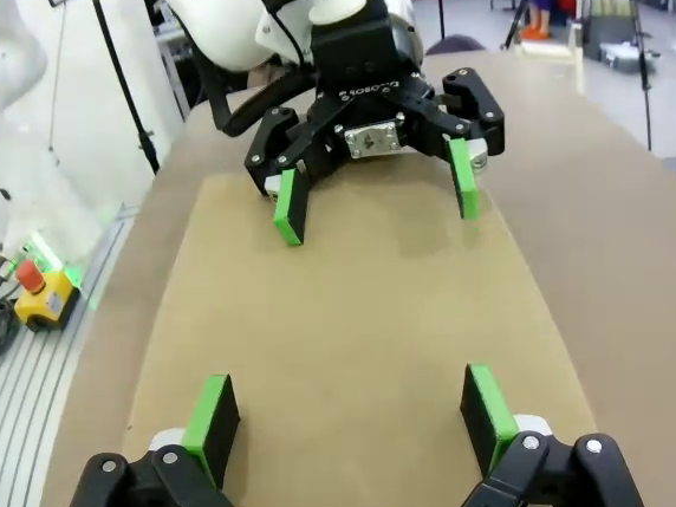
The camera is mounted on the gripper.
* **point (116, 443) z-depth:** 0.25 m
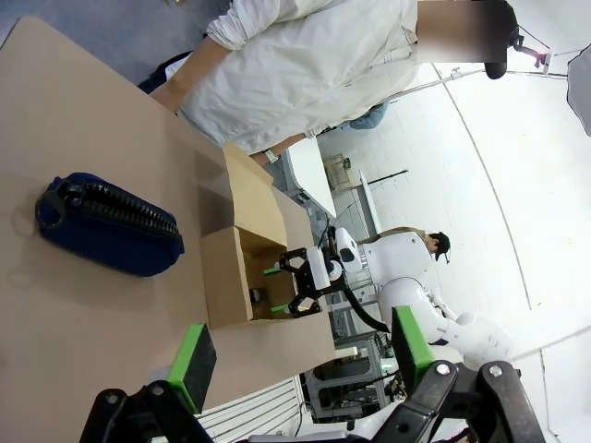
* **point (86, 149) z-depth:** 0.43 m
